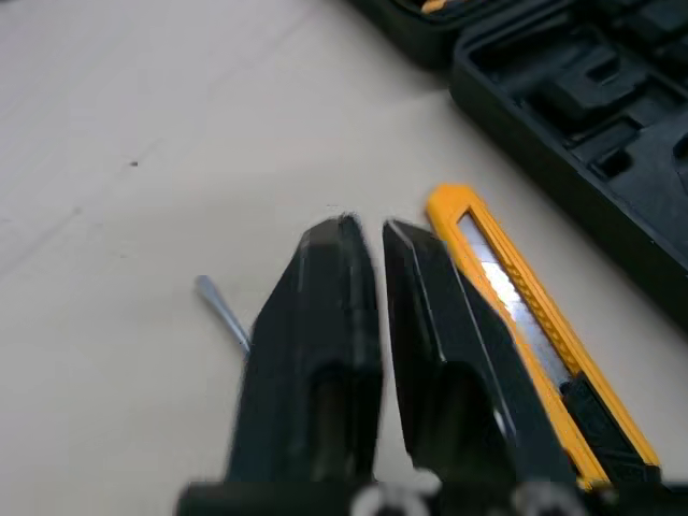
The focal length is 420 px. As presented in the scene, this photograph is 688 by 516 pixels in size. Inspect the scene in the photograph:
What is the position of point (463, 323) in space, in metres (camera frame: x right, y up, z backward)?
(0.018, -0.010, -0.062)

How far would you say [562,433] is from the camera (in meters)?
0.143

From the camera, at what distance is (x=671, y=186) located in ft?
0.574

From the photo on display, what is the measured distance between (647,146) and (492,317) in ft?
0.577

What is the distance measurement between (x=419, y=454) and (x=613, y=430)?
0.374 feet

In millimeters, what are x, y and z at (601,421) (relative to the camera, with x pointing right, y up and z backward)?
(90, -58, -145)

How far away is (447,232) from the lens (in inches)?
7.43

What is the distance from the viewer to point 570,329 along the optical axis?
162 mm

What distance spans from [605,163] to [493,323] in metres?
0.163

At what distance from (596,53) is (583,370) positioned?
16.1 cm

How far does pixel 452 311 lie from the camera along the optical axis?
6.3 centimetres

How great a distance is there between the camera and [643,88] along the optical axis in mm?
203

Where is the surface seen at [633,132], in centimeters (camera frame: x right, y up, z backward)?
(13.5, 5.7, -19.4)

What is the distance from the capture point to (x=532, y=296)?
0.171m

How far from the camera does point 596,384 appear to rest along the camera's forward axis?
15.0cm

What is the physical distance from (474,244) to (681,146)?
0.103 meters

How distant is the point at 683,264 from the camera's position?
0.154 m

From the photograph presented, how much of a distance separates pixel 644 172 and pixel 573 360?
3.55 inches

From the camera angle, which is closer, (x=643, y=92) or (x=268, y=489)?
(x=268, y=489)
